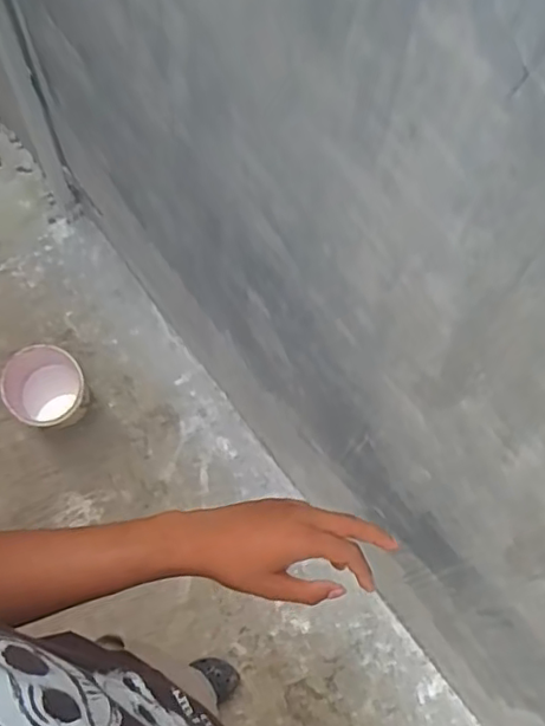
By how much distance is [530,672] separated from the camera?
3.222ft

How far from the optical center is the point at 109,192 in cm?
144.6

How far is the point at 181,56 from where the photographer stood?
2.735 ft

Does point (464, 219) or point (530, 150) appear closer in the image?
point (530, 150)

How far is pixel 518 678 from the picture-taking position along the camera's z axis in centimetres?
101.4

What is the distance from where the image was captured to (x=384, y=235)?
681 mm

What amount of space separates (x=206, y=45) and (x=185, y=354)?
88.7cm

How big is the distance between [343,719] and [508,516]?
33.87 inches

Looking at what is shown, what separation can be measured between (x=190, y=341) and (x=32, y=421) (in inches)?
14.97

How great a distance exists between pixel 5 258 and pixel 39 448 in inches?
17.14

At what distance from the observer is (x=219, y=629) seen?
1.454 metres

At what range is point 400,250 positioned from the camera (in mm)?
668

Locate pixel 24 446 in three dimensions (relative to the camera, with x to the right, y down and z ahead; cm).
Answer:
(-54.4, 18.7, 153.1)

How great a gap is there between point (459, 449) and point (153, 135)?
2.025 ft

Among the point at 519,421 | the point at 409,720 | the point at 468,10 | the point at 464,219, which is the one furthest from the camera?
the point at 409,720

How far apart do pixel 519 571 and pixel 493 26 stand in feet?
1.962

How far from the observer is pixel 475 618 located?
3.376 feet

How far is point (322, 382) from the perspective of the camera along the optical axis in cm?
106.2

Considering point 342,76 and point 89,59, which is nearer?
point 342,76

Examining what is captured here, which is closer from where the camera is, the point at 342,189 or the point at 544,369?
the point at 544,369

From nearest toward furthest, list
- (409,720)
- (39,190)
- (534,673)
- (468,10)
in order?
(468,10), (534,673), (409,720), (39,190)

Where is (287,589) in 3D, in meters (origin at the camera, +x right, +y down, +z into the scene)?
(0.013, 0.184, 0.551)

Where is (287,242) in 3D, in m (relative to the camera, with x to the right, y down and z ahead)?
(0.017, -0.132, 0.867)
